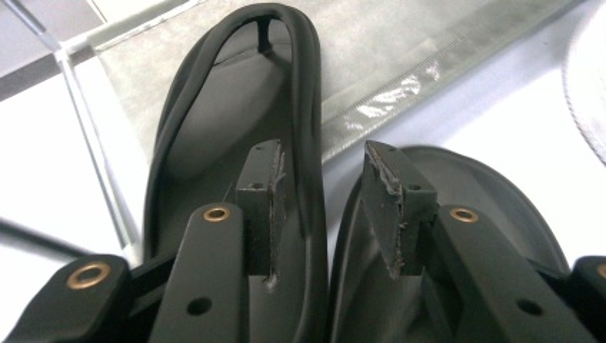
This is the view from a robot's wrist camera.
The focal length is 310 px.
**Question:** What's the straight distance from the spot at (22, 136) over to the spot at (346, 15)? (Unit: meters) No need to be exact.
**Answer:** approximately 0.30m

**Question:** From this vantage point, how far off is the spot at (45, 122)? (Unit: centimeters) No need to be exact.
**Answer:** approximately 26cm

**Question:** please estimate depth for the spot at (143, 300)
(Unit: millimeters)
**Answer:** approximately 63mm

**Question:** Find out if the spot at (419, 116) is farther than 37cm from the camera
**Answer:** no

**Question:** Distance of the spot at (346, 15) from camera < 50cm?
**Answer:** yes

